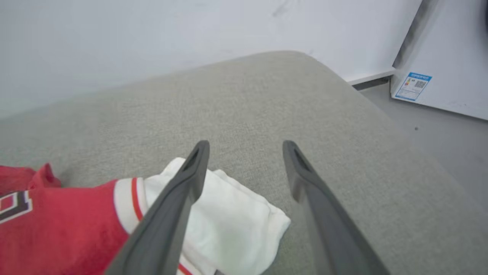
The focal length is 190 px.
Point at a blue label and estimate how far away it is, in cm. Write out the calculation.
Position in the image: (413, 85)
Opposite edges: (404, 99), (421, 74)
Size in pixels = sqrt((421 - 404)^2 + (99 - 74)^2) = 30 px
Actual size ≈ 11.2 cm
Depth = focal length * actual size / size in pixels = 190 * 11.2 / 30 = 70.9 cm
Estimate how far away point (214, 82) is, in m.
0.317
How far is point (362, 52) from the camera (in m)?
0.673
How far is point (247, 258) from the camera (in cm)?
13.3
